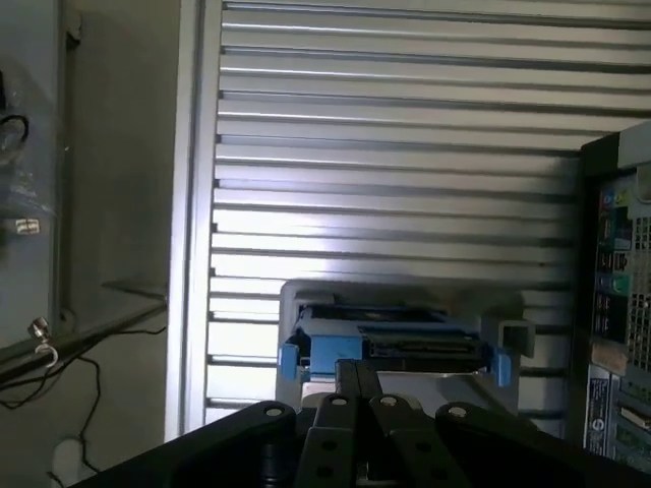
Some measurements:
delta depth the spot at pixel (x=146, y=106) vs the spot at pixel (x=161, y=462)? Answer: 43.5 inches
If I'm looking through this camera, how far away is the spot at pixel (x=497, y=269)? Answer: 14.1 inches
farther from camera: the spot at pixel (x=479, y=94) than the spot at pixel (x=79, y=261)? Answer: no
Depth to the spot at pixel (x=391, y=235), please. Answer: 14.1 inches
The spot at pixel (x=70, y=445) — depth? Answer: 46.9 inches
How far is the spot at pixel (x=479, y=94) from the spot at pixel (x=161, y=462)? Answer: 14.6 inches
